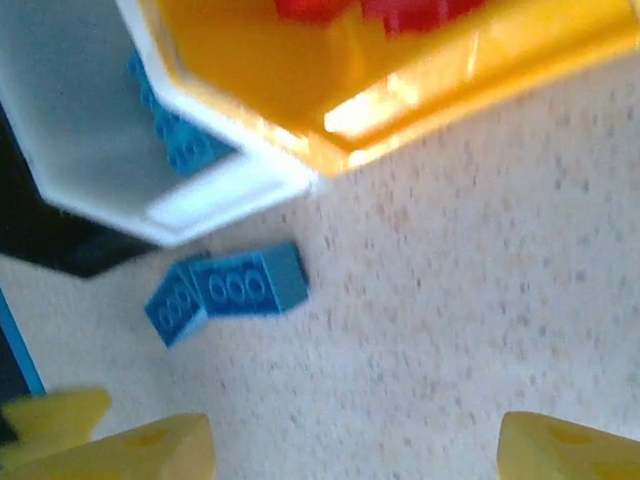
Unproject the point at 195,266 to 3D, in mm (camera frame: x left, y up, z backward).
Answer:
(66, -14, -279)

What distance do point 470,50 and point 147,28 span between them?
0.291ft

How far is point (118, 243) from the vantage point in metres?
0.304

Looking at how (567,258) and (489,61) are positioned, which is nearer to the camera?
(489,61)

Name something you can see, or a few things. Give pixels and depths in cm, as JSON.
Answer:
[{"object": "white bin", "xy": [68, 69], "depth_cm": 24.3}]

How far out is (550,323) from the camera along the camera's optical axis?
0.181m

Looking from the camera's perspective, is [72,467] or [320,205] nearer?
[72,467]

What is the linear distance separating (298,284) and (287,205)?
0.039 metres

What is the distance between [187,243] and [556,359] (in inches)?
8.65

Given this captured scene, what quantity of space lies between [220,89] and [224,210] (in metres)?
0.085

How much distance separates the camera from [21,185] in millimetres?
316

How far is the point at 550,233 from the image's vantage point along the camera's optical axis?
0.171 m

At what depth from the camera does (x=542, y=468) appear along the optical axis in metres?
0.073

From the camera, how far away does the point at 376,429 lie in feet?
0.855

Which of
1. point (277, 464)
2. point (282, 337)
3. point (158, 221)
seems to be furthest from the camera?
point (277, 464)

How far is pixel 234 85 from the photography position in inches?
5.97

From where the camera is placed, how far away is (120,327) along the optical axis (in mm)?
427

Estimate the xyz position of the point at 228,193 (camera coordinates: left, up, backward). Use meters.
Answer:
(0.038, 0.019, -0.215)
